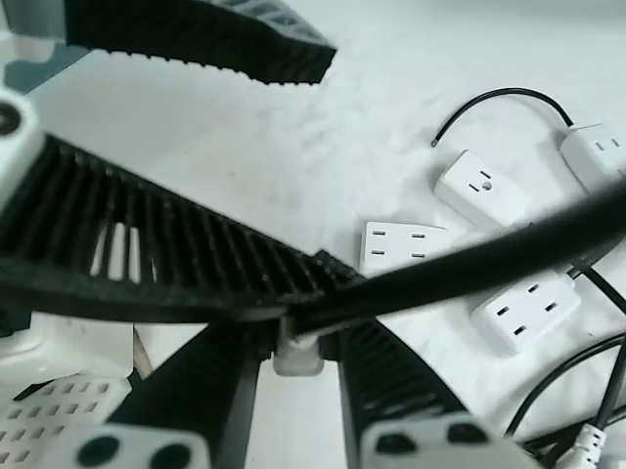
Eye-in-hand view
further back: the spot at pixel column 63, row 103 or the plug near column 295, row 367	The spot at pixel column 63, row 103
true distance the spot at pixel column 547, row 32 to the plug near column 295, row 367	35.4 centimetres
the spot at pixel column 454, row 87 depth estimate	32.5 centimetres
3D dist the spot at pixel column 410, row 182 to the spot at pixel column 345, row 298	21.2 centimetres
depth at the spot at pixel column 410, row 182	28.3 centimetres
